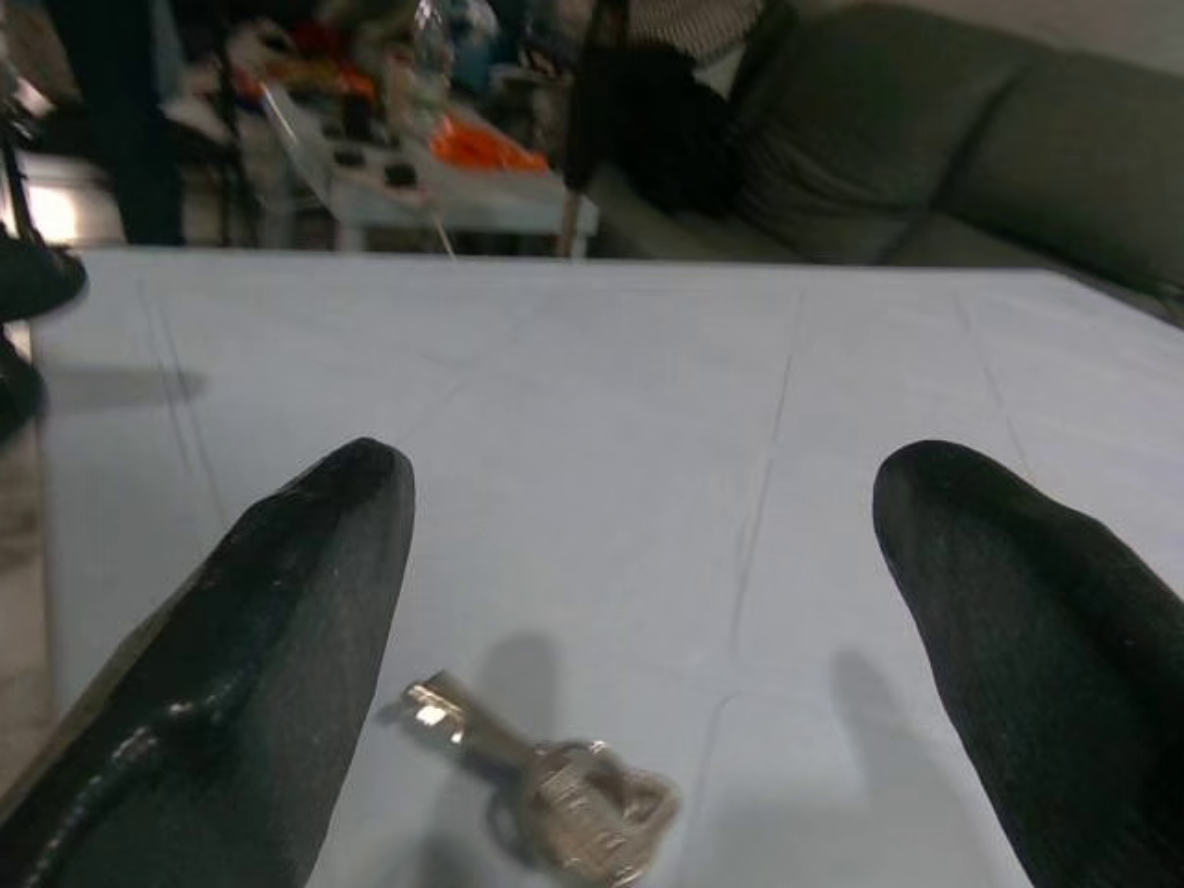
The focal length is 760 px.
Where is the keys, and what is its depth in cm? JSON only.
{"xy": [557, 792], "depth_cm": 14.9}
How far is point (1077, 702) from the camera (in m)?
0.07
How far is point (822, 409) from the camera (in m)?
0.33
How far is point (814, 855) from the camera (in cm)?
15.2
